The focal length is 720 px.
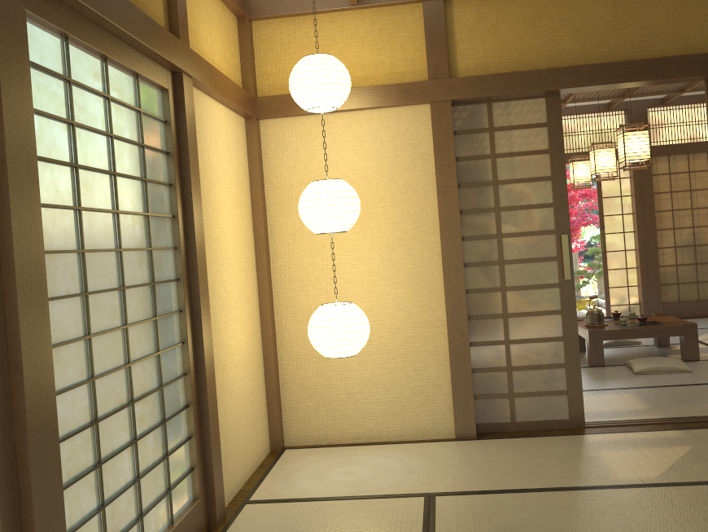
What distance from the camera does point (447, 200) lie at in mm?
4722

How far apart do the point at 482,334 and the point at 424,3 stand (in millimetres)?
2235

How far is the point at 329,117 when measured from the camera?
4.84 m

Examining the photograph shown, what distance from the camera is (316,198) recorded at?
158 inches

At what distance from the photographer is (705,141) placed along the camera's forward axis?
9.55m

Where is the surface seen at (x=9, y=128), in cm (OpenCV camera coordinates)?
(-97, -39, 204)

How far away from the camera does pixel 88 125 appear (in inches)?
105

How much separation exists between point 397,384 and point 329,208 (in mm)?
1463

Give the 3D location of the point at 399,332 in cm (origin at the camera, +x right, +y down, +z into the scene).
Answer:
(31, 45, 484)

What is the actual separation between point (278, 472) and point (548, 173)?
2.59 meters

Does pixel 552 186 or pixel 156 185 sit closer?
pixel 156 185

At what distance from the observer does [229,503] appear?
12.8ft

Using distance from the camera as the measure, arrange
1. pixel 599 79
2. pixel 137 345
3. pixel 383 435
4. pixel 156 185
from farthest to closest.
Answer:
pixel 383 435, pixel 599 79, pixel 156 185, pixel 137 345

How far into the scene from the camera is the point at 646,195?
9.66 meters

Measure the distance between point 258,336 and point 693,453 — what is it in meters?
2.71

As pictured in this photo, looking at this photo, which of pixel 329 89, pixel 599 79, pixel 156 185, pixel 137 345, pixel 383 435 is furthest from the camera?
pixel 383 435

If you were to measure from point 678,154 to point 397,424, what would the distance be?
682 cm

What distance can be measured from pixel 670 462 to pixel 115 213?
10.4ft

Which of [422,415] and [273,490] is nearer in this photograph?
[273,490]

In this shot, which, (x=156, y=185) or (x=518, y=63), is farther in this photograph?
(x=518, y=63)

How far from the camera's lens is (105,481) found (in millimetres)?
2612

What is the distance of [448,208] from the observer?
4721 millimetres

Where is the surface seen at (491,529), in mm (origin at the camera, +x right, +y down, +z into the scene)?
(621, 1181, 3263)
